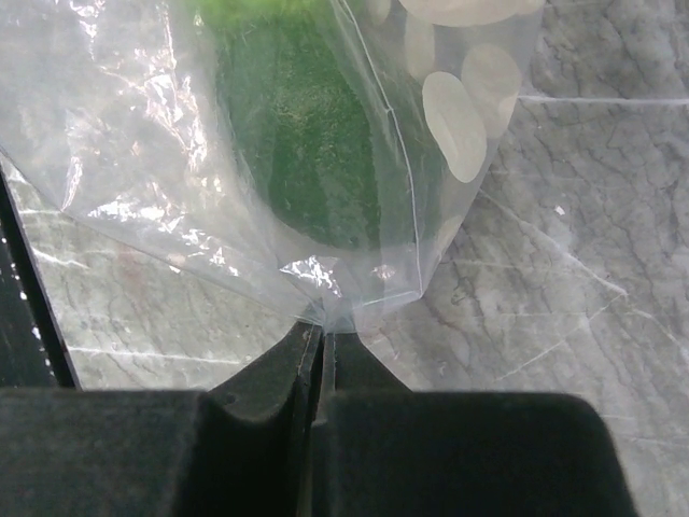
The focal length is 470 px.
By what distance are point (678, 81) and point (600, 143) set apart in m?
0.041

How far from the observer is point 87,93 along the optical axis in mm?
228

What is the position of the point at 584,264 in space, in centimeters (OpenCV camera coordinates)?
(10.7, 0.3, 20.7)

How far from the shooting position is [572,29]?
0.664 feet

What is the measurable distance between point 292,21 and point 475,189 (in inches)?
4.17

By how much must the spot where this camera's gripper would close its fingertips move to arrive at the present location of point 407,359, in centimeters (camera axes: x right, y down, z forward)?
(3.5, 2.9, 7.0)

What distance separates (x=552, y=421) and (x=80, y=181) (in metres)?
0.251

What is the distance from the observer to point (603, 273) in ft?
0.676

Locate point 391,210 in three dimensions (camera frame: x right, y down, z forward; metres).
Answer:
(0.018, -0.018, 0.180)

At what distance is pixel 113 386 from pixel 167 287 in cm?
6.0

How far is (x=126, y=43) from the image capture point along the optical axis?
22.3cm

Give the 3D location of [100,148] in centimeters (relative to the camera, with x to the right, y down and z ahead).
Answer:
(-12.0, -5.4, 22.8)

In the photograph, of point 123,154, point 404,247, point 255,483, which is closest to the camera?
point 255,483

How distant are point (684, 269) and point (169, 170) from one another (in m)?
0.235

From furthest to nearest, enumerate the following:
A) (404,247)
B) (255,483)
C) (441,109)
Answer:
(441,109)
(404,247)
(255,483)

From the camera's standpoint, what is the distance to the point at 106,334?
0.237 m

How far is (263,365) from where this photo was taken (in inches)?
3.69

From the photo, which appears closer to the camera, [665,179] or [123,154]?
[665,179]

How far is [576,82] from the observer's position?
203 mm

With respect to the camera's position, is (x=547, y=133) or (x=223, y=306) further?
(x=223, y=306)

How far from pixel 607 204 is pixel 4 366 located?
307mm

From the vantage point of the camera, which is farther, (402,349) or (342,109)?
(402,349)

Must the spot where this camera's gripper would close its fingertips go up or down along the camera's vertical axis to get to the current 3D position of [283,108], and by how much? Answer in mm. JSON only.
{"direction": "up", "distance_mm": 78}

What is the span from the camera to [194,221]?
0.705ft

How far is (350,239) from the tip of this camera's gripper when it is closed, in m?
0.038

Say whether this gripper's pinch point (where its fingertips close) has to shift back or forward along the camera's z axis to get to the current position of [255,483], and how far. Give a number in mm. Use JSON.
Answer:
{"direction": "back", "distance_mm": 96}

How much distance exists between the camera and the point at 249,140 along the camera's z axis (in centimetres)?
19.0
